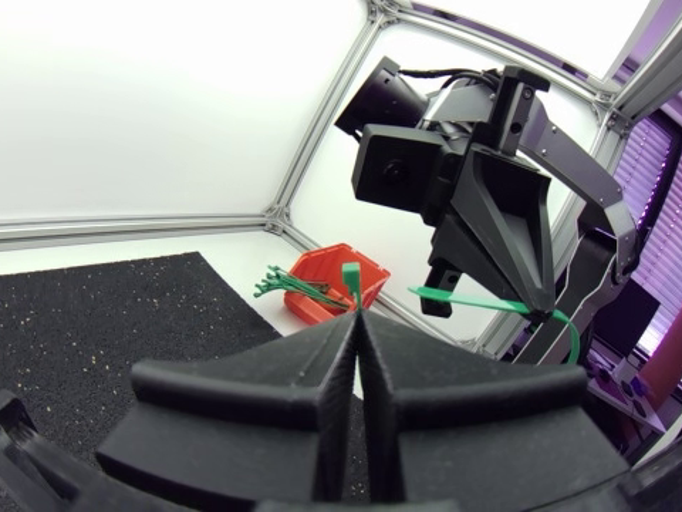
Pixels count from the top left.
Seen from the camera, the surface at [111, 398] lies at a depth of 28cm.
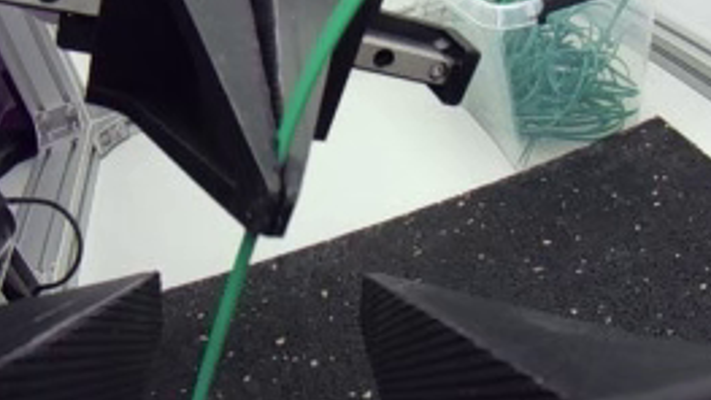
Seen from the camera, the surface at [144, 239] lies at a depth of 60cm.
